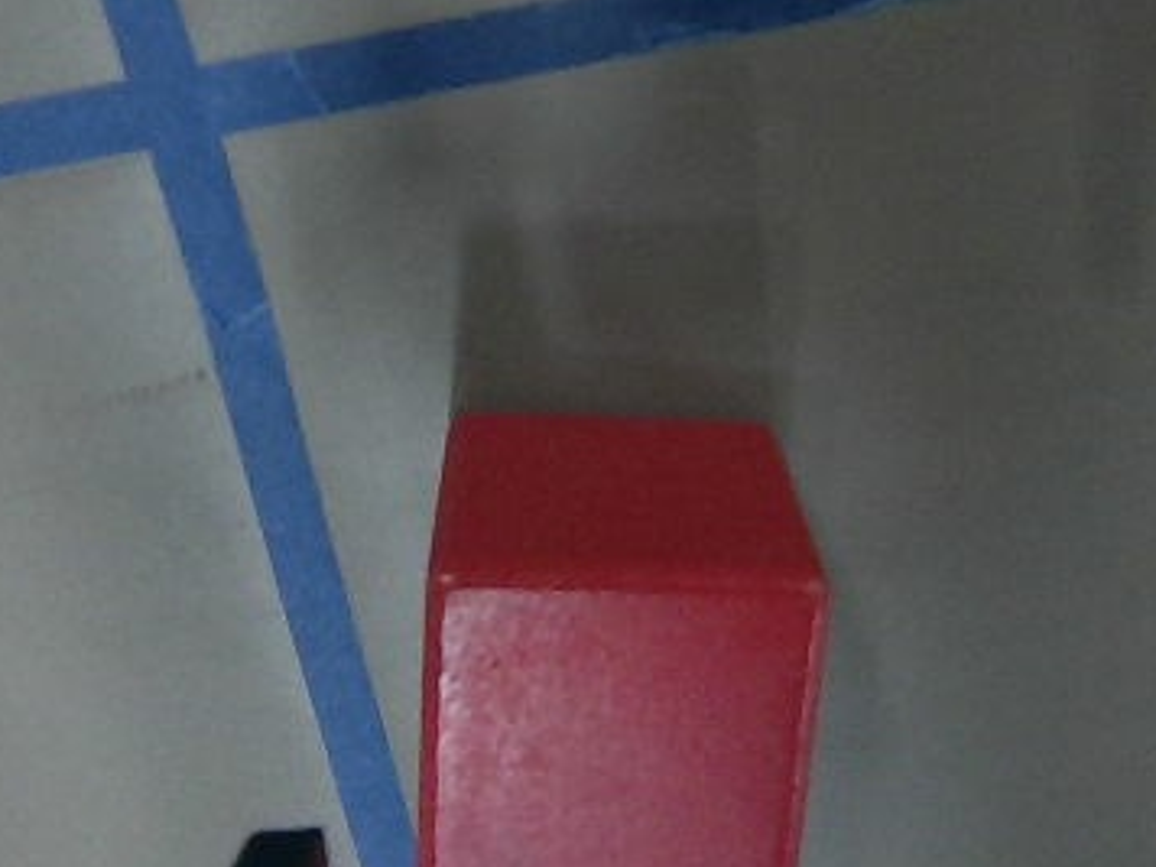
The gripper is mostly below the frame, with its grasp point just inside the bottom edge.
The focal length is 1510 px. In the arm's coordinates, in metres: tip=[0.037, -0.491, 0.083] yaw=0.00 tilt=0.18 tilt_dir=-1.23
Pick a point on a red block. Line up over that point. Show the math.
Red block: pixel (625, 667)
Going straight down, the gripper lands at: (745, 701)
Gap right in the picture ≈ -0.015 m
Gap up in the picture ≈ 0.005 m
Picture right, in the arm's axes = (cos(yaw), sin(yaw)) = (cos(0.00), sin(0.00)) = (1.000, 0.000)
Picture up, in the arm's axes = (-sin(yaw), cos(yaw)) = (0.000, 1.000)
Move = gap right × picture right + gap up × picture up = -0.015 × (1.000, 0.000) + 0.005 × (0.000, 1.000) = (-0.015, 0.005) m
Goal = tip + move = (0.037, -0.491) + (-0.015, 0.005) = (0.022, -0.486) m
Length of the move = √((-0.015)² + 0.005²) = 0.016 m
Already lined up (within 0.02 m)? 0.016 < 0.02, so yes
